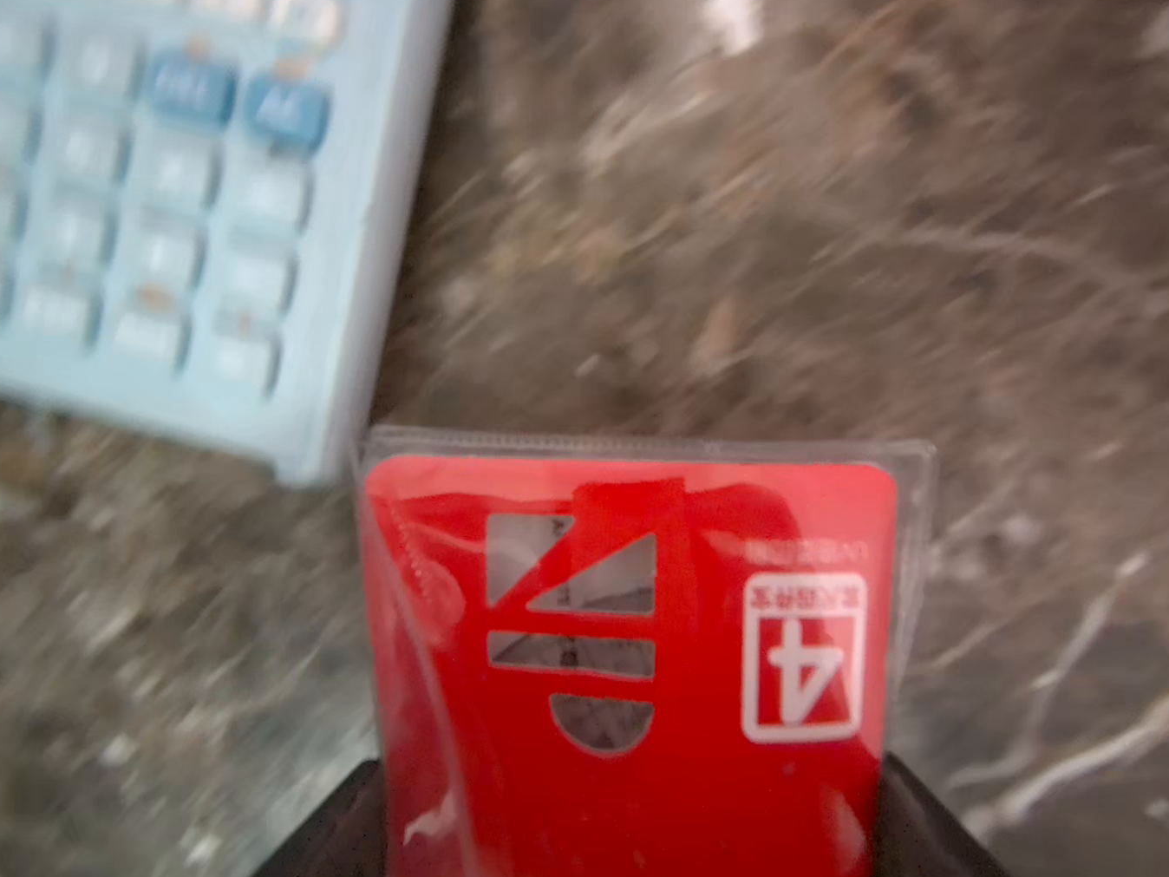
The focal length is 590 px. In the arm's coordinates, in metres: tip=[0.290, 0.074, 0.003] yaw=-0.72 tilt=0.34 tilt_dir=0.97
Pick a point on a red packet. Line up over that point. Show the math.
Red packet: pixel (553, 628)
Spot straight below the gripper: (614, 745)
Error right in the image ≈ -0.008 m
Error up in the image ≈ 0.025 m
Image right, in the arm's axes = (cos(yaw), sin(yaw)) = (cos(-0.72), sin(-0.72)) = (0.752, -0.659)
Image up, in the arm's axes = (-sin(yaw), cos(yaw)) = (0.659, 0.752)
Move = error right * image right + error up * image up = -0.008 * (0.752, -0.659) + 0.025 * (0.659, 0.752) = (0.010, 0.024) m
Goal = tip + move = (0.290, 0.074) + (0.010, 0.024) = (0.300, 0.098) m
Length of the move = sqrt(0.010^2 + 0.024^2) = 0.026 m
Lined up to begin with (within 0.02 m)? 0.026 >= 0.02, so no
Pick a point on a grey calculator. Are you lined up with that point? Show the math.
Grey calculator: pixel (132, 89)
Spot straight below the gripper: (614, 745)
Error right in the image ≈ -0.066 m
Error up in the image ≈ 0.094 m
Image right, in the arm's axes = (cos(yaw), sin(yaw)) = (cos(-0.72), sin(-0.72)) = (0.752, -0.659)
Image up, in the arm's axes = (-sin(yaw), cos(yaw)) = (0.659, 0.752)
Move = error right * image right + error up * image up = -0.066 * (0.752, -0.659) + 0.094 * (0.659, 0.752) = (0.012, 0.114) m
Goal = tip + move = (0.290, 0.074) + (0.012, 0.114) = (0.302, 0.188) m
Length of the move = sqrt(0.012^2 + 0.114^2) = 0.115 m
Lined up (within 0.02 m)? 0.115 >= 0.02, so no
